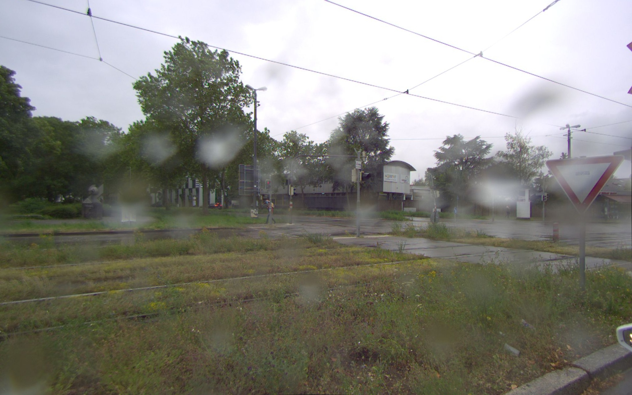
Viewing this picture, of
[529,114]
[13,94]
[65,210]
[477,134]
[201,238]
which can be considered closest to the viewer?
[529,114]

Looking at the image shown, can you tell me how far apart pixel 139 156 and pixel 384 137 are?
39434 mm

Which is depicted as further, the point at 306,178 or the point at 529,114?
the point at 306,178

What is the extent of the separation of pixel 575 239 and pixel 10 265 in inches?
694

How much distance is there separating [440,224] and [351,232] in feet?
14.0

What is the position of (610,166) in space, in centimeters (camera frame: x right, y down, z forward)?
(373, -41, 414)

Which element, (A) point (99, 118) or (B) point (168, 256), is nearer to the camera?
(B) point (168, 256)

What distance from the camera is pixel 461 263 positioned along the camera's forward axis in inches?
302

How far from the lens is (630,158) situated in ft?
24.8

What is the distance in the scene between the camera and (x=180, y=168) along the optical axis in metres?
41.2

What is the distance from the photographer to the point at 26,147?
23140 mm

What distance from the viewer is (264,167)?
210 feet

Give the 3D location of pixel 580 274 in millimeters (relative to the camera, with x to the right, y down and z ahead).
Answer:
(4478, 1226, 5529)

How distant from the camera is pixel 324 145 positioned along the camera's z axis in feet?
163

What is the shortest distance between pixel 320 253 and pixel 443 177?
4730 cm

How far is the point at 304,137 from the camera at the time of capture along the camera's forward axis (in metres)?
58.3

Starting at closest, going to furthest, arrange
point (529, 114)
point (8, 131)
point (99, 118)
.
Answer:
point (529, 114) → point (8, 131) → point (99, 118)

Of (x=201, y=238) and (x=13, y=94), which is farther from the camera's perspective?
(x=13, y=94)

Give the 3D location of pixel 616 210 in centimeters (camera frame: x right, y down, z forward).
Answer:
(4629, 157, 5033)

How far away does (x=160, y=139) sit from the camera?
3276 cm

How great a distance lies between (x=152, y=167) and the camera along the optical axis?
32.1 m

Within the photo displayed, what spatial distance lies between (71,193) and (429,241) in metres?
53.4

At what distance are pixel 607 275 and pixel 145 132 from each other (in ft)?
115
